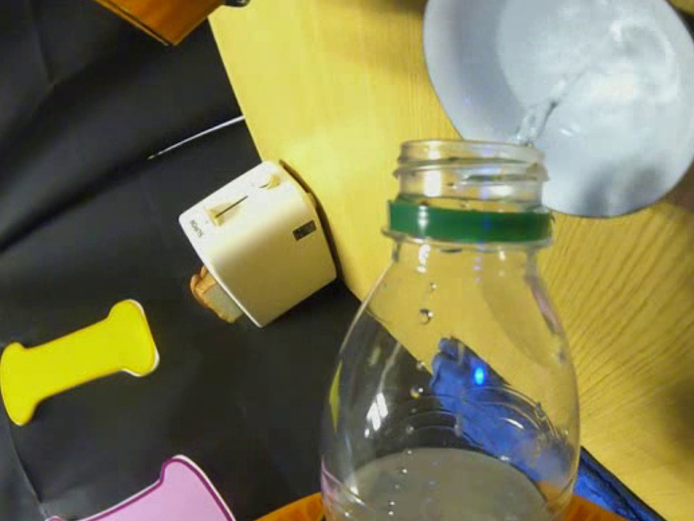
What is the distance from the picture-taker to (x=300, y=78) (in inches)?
13.28

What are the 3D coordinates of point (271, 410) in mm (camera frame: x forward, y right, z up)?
(466, -93, -192)

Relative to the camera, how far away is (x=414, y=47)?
202 millimetres

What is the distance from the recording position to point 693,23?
0.077 metres

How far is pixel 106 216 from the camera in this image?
60.4 centimetres

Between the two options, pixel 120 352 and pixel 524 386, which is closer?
pixel 524 386

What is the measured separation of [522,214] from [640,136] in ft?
0.165

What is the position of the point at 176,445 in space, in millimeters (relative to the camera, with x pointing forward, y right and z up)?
(433, -211, -233)

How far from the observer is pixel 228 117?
2.232 ft

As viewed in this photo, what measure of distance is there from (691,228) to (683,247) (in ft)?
0.040

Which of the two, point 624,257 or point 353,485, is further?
point 624,257

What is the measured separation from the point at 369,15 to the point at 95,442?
574mm

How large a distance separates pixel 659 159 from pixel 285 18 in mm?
316

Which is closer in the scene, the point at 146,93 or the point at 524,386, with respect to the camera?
the point at 524,386

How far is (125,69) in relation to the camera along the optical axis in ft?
2.109

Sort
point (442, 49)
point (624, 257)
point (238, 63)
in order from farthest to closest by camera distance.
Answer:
point (238, 63), point (624, 257), point (442, 49)

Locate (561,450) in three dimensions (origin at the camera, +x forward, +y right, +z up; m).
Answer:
(0.073, 0.043, -0.045)

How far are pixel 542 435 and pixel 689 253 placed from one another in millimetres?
127

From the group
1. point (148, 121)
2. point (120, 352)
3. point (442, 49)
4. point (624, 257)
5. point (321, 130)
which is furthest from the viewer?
point (148, 121)

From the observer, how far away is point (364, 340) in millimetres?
85

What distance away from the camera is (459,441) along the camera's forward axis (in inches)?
2.82

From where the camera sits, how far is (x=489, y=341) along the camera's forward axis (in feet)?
0.241

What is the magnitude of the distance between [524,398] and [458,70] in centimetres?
11.3
